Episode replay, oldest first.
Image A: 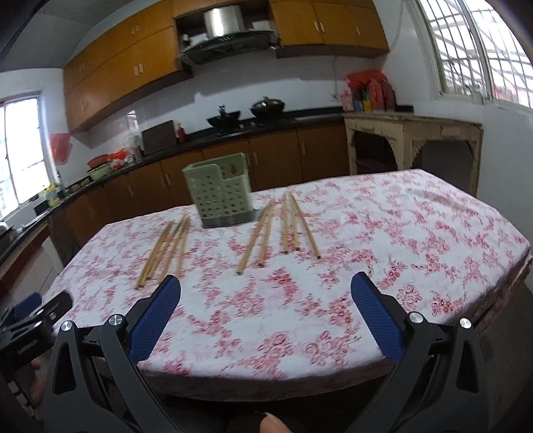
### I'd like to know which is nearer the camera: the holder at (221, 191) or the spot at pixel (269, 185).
holder at (221, 191)

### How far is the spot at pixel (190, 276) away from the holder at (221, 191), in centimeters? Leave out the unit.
18.6

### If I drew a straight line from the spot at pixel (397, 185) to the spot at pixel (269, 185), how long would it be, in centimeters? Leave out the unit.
123.3

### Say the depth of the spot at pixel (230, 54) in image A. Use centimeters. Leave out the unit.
152.0

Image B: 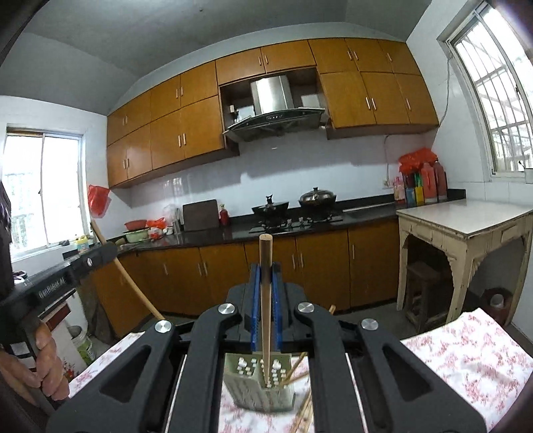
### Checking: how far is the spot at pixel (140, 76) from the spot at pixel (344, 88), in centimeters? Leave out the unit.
224.6

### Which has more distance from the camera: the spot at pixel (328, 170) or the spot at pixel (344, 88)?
spot at pixel (328, 170)

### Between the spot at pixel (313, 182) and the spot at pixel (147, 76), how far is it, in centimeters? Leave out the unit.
230.9

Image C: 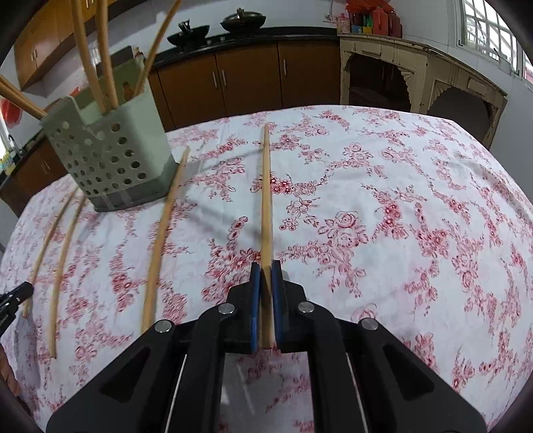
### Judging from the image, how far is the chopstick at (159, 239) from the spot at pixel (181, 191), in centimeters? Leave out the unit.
6.1

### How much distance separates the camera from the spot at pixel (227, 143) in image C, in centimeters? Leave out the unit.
25.1

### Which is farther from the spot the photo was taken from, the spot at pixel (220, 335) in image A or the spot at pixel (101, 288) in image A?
spot at pixel (101, 288) in image A

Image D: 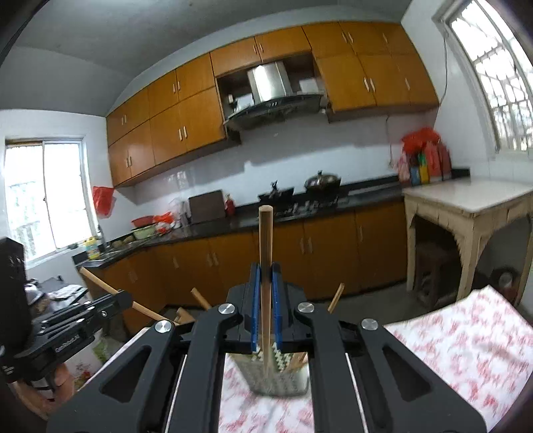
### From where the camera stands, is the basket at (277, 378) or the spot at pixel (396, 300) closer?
basket at (277, 378)

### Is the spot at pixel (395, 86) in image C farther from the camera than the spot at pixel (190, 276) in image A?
Yep.

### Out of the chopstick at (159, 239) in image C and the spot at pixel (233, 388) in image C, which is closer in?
spot at pixel (233, 388) in image C

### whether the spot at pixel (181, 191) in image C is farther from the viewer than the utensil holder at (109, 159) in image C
Yep.

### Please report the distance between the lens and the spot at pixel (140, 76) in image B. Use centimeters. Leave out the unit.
167.9

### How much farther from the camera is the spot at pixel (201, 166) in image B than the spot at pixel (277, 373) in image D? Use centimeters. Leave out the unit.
181.4

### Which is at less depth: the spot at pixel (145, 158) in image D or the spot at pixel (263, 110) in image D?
spot at pixel (263, 110) in image D

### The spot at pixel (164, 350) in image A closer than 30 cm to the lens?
Yep.

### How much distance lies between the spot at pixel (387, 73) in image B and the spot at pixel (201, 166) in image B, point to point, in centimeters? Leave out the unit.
211.1

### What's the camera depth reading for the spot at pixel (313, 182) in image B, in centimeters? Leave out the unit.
189.7

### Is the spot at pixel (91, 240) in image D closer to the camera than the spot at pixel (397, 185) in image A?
Nope.

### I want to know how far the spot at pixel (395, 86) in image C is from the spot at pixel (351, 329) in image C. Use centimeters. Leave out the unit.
156.6

